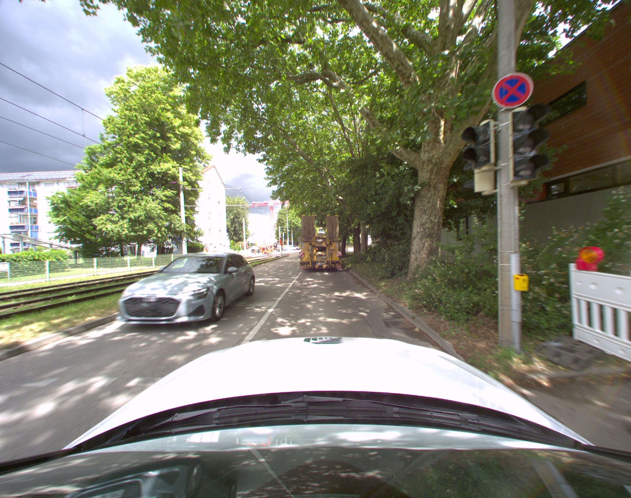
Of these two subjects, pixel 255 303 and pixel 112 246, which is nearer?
pixel 255 303

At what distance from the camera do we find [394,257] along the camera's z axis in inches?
331

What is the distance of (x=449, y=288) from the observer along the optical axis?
4561mm

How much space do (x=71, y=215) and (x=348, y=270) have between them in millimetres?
21568

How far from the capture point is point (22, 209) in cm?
3822

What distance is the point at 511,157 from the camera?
9.42 feet

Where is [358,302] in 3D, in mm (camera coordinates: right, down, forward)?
(1075, 1484, 6495)

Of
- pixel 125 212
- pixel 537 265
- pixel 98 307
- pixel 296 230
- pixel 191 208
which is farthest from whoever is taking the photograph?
pixel 296 230

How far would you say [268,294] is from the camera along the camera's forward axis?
303 inches

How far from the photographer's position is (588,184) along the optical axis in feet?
33.5

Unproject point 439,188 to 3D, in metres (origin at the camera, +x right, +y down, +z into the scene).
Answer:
(3.34, -1.62, 6.60)

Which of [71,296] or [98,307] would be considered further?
[71,296]

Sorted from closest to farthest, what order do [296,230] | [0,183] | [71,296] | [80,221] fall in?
1. [71,296]
2. [80,221]
3. [0,183]
4. [296,230]

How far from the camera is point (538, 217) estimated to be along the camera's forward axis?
10.1m

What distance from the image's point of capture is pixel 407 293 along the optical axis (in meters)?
4.78

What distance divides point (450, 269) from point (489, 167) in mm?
2790

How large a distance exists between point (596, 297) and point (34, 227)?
6249 centimetres

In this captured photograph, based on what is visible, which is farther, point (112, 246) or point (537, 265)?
point (112, 246)

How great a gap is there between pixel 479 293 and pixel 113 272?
2045cm

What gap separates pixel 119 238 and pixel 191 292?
2067 cm

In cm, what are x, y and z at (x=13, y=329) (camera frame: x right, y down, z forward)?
(-533, 141, 410)

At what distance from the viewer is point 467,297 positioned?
3936 millimetres

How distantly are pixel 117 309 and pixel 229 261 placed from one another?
107 inches
